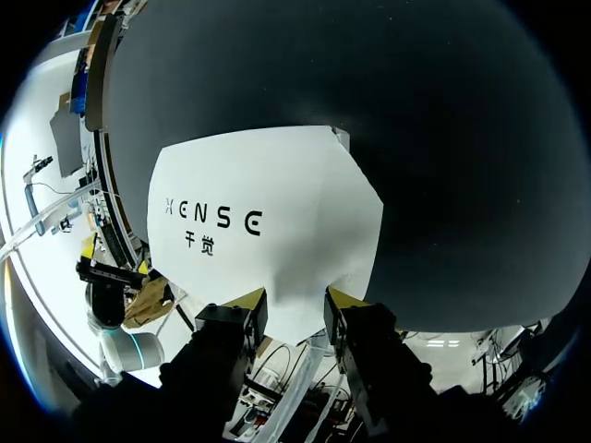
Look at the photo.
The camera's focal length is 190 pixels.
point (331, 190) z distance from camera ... 10.2cm.
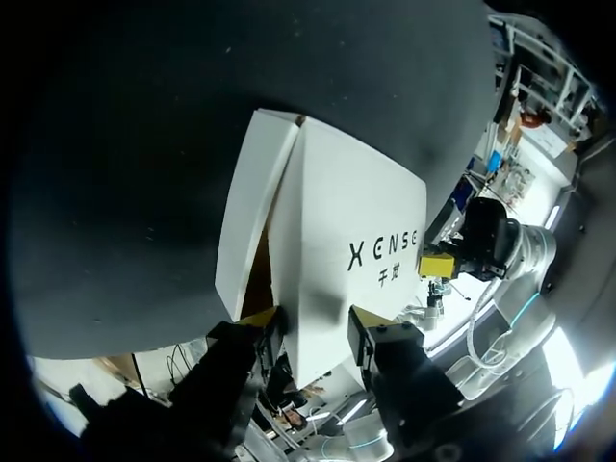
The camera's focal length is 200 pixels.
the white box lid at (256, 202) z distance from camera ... 9.3cm.
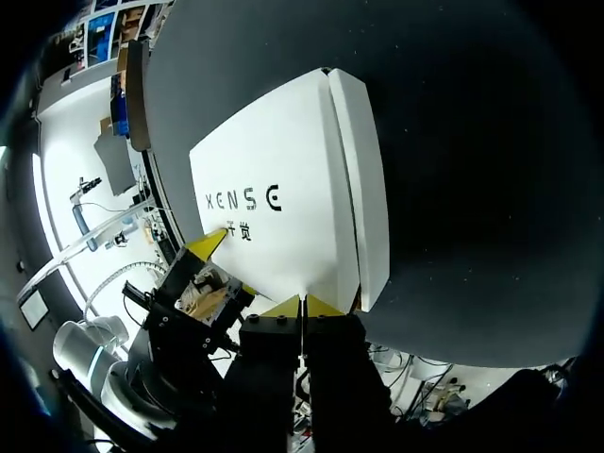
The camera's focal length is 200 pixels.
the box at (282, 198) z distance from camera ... 10.1cm.
